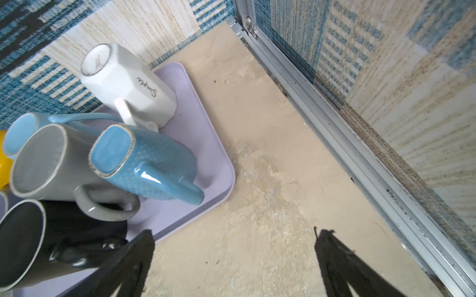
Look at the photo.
1. I'm trying to aim at the black mug located at (55, 242) — tell me the sideways and up/down shift. (in m) A rough figure will do.
Left: 0.18 m, down: 0.07 m.
2. Estimate the distance from the fingertips to the grey mug located at (52, 173). (in m) A rough figure will do.
0.19 m.
3. Which way should the end effector shift to line up with the teal floral mug located at (139, 159), left or right?
Left.
4. Robot self-check: advance 0.12 m in gripper direction; still short of the teal floral mug located at (139, 159)? True or false?
False.
